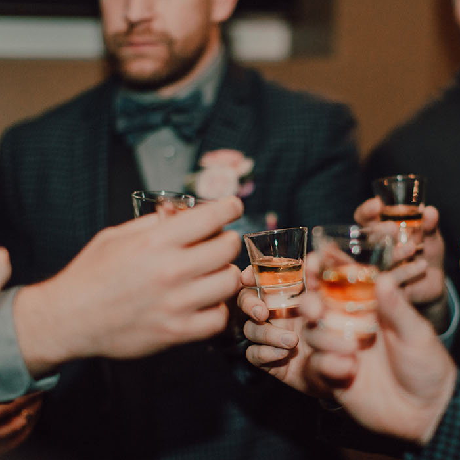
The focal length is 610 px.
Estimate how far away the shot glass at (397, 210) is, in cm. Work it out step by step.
Edge pixels: (401, 174), (401, 242)
True size ~ 19.9 cm
Apparent size = 242 - 174 = 68 px
Distance = focal length * true size / apparent size = 610 * 19.9 / 68 = 178.5 cm
